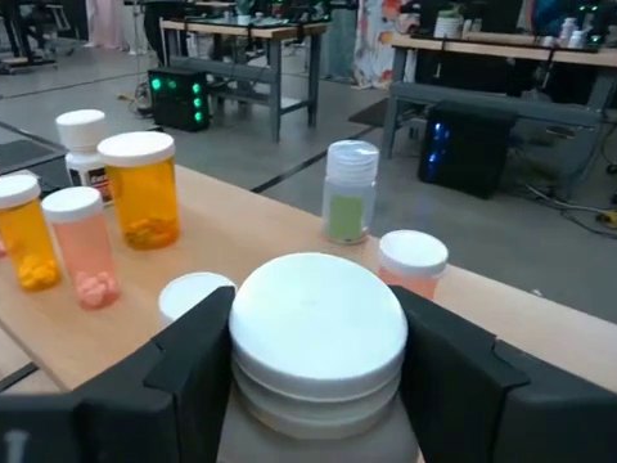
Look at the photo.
depth from camera for the surface at x=468, y=341
Looks like 74 millimetres.
I'd like to know the distance between the white-capped bottle at x=316, y=337 and the surface at x=613, y=297.
I get 1933 millimetres.
Along the viewing direction, how far away is the white-capped bottle at x=316, y=337?
That's 78 millimetres.
So how far away from us is the surface at x=486, y=257 in this picture?
Depth: 1817 millimetres.
What's the camera-distance offset of the surface at x=613, y=297 beyond the surface at x=446, y=400?
Estimated 1549 millimetres.
Need the closer of the surface at x=544, y=120 and the surface at x=404, y=389 to the camera.
Going with the surface at x=404, y=389.
Tell me the distance from the viewpoint to the surface at x=462, y=57.
2677 millimetres from the camera.
